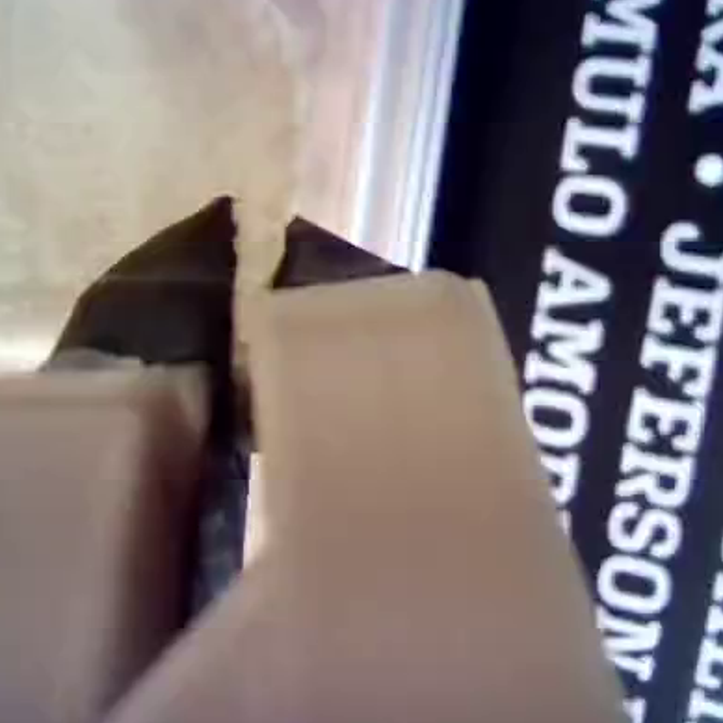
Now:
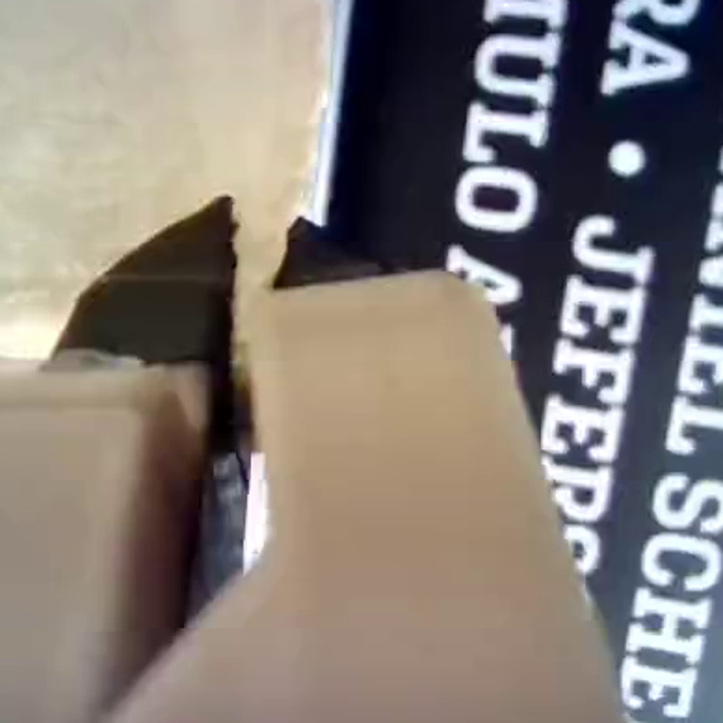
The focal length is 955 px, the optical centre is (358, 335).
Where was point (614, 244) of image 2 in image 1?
[698, 248]
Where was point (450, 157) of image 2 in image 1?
[548, 167]
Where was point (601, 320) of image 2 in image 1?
[686, 319]
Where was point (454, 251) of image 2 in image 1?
[549, 253]
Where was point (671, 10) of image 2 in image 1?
out of view
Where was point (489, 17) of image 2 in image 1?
[586, 42]
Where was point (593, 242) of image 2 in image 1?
[679, 246]
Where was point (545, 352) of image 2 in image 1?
[633, 347]
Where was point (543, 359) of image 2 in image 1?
[631, 354]
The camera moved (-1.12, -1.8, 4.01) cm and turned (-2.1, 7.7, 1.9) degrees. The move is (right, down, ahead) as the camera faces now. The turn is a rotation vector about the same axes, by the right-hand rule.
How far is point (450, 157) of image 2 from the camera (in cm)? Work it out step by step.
Same point in image 1: (548, 167)
Lens distortion: small
Without the rotation = (548, 167) rotated by (2.1, -7.7, -1.9) degrees = (412, 130)
Shift in x = 412 - 450 = -38 px
Pixels from centre = 412 - 358 = 54 px
Depth = (focal length × move right - pixels from centre × move ahead) / shift = (955 × (-1.12) - 54 × 4.01) / (-38) = (-1069.6 - 216.54) / (-38) = -1286.14 / (-38) = 33.8 cm
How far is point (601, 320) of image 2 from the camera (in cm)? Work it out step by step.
Same point in image 1: (686, 319)
Lens distortion: small
Without the rotation = (686, 319) rotated by (2.1, -7.7, -1.9) degrees = (547, 277)
Shift in x = 547 - 601 = -54 px
Pixels from centre = 547 - 358 = 189 px
Depth = (focal length × move right - pixels from centre × move ahead) / shift = (955 × (-1.12) - 189 × 4.01) / (-54) = (-1069.6 - 757.89) / (-54) = -1827.49 / (-54) = 33.8 cm
